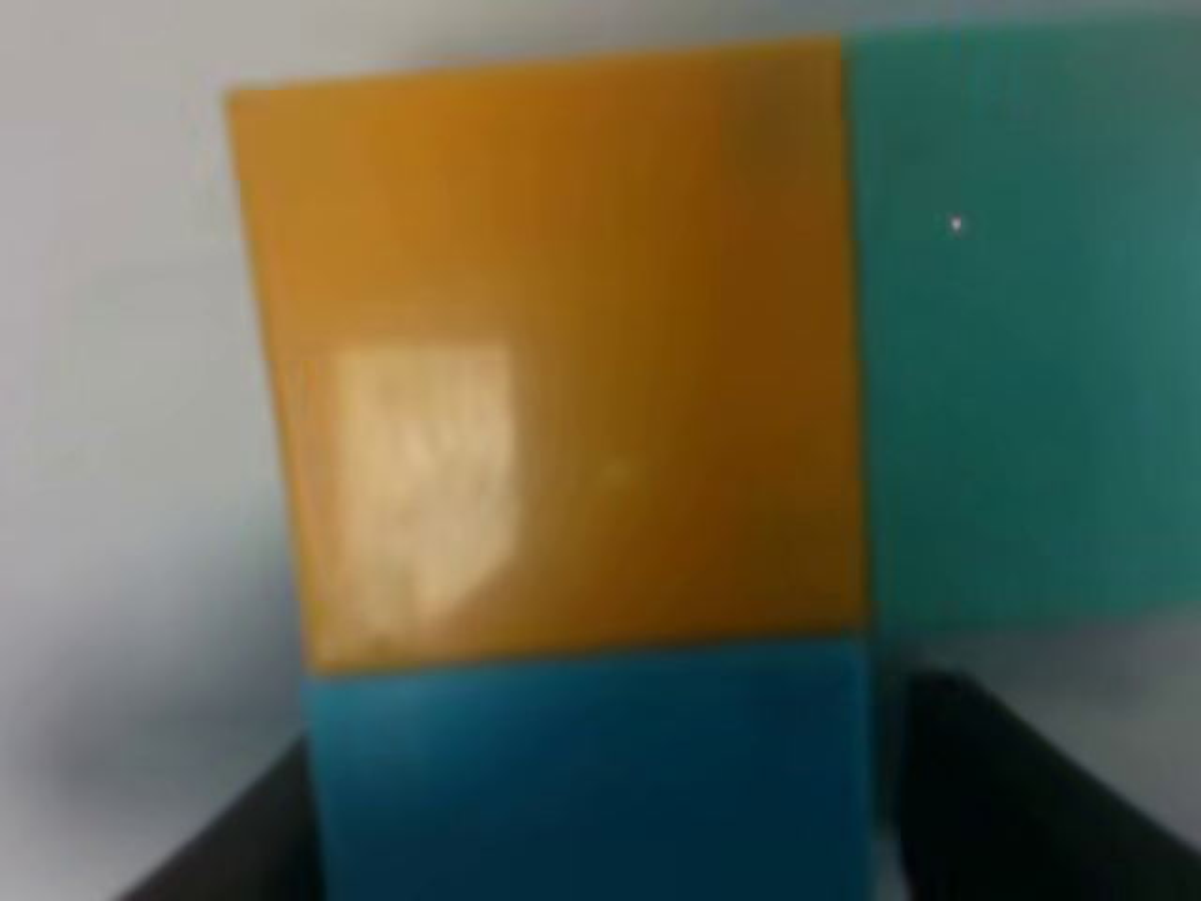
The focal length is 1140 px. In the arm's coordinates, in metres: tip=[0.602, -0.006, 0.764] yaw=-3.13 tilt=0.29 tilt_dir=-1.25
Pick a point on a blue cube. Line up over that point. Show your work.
Blue cube: pixel (592, 770)
Spot straight below the gripper: (627, 736)
Gap right in the picture ≈ -0.002 m
Gap up in the picture ≈ 0.007 m, after correcting for the viewing angle (in raw pixels, the point is below the landing spot)
Picture right, in the arm's axes = (cos(yaw), sin(yaw)) = (cos(-3.13), sin(-3.13)) = (-1.000, -0.012)
Picture up, in the arm's axes = (-sin(yaw), cos(yaw)) = (0.012, -1.000)
Move = gap right · picture right + gap up · picture up = -0.002 · (-1.000, -0.012) + 0.007 · (0.012, -1.000) = (0.002, -0.007) m
New position = tip + move = (0.602, -0.006) + (0.002, -0.007) = (0.604, -0.013) m
Length of the move = √(0.002² + (-0.007)²) = 0.007 m
Already lined up (within 0.02 m)? 0.007 < 0.02, so yes
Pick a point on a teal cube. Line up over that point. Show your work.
Teal cube: pixel (1023, 320)
Spot straight below the gripper: (627, 736)
Gap right in the picture ≈ 0.032 m
Gap up in the picture ≈ 0.044 m
Picture right, in the arm's axes = (cos(yaw), sin(yaw)) = (cos(-3.13), sin(-3.13)) = (-1.000, -0.012)
Picture up, in the arm's axes = (-sin(yaw), cos(yaw)) = (0.012, -1.000)
Move = gap right · picture right + gap up · picture up = 0.032 · (-1.000, -0.012) + 0.044 · (0.012, -1.000) = (-0.031, -0.044) m
New position = tip + move = (0.602, -0.006) + (-0.031, -0.044) = (0.571, -0.050) m
Length of the move = √((-0.031)² + (-0.044)²) = 0.054 m
Already lined up (within 0.02 m)? 0.054 ≥ 0.02, so no
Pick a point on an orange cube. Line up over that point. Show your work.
Orange cube: pixel (563, 336)
Spot straight below the gripper: (627, 736)
Gap right in the picture ≈ -0.004 m
Gap up in the picture ≈ 0.043 m
Picture right, in the arm's axes = (cos(yaw), sin(yaw)) = (cos(-3.13), sin(-3.13)) = (-1.000, -0.012)
Picture up, in the arm's axes = (-sin(yaw), cos(yaw)) = (0.012, -1.000)
Move = gap right · picture right + gap up · picture up = -0.004 · (-1.000, -0.012) + 0.043 · (0.012, -1.000) = (0.005, -0.043) m
New position = tip + move = (0.602, -0.006) + (0.005, -0.043) = (0.607, -0.049) m
Length of the move = √(0.005² + (-0.043)²) = 0.043 m
Already lined up (within 0.02 m)? 0.043 ≥ 0.02, so no
